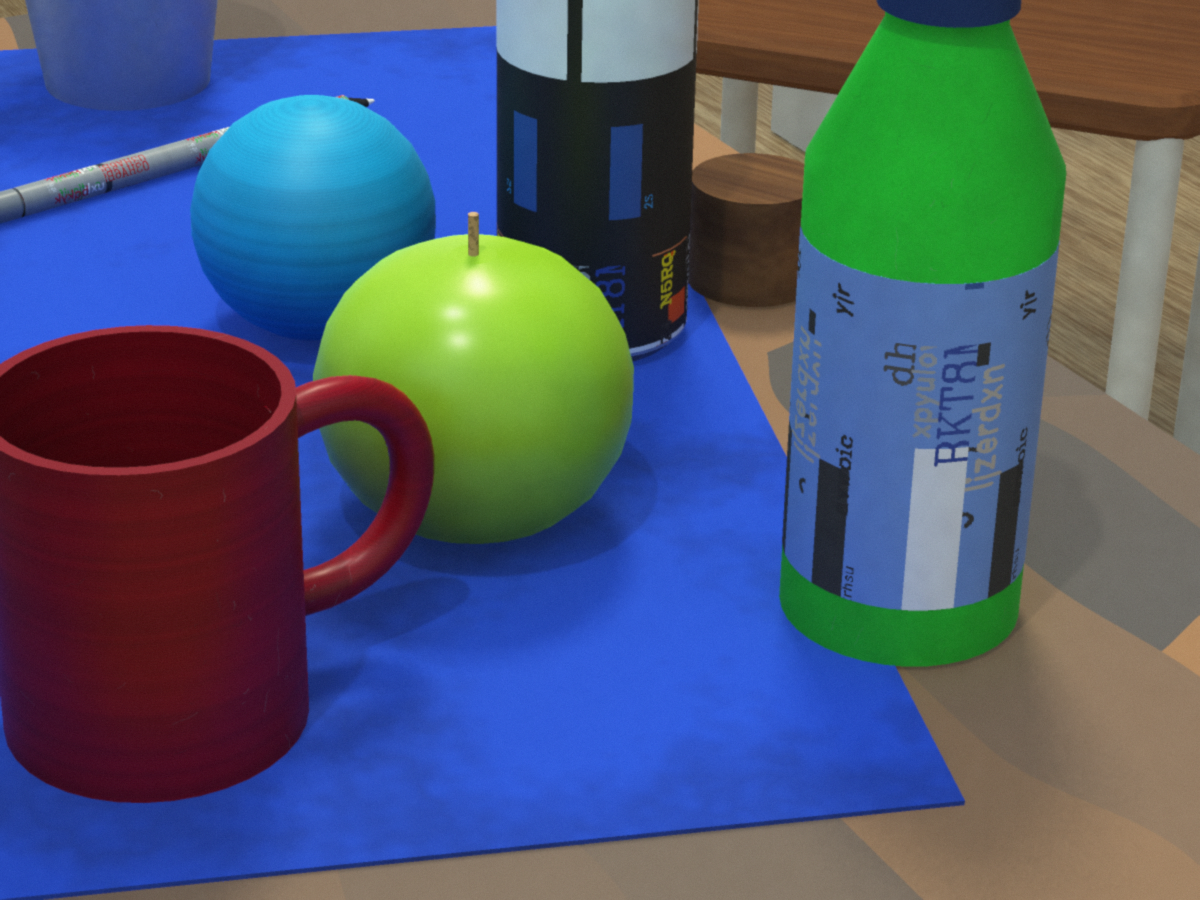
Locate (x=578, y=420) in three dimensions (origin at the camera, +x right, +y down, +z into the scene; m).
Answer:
(-0.005, -0.007, 0.621)

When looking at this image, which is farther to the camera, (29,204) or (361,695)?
(29,204)

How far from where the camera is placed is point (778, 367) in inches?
29.22

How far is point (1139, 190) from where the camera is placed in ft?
5.290

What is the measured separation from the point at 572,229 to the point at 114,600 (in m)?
0.218

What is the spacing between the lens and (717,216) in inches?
30.04

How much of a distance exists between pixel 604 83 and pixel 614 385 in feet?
0.334

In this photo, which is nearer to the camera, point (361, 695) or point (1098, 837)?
point (1098, 837)

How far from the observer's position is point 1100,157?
2.693 m

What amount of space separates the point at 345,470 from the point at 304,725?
7.4 centimetres

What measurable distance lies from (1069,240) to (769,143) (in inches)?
13.71

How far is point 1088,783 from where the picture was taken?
0.574m

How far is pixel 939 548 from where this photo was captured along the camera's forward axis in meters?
0.596

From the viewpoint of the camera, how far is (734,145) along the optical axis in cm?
212.1

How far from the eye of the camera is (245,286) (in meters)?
0.718

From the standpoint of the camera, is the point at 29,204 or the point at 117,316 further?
the point at 29,204

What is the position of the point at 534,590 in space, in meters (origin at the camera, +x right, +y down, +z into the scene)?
(-0.015, 0.033, 0.636)

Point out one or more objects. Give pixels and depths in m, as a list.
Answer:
- mug (172,555): 0.534 m
- ball (305,209): 0.706 m
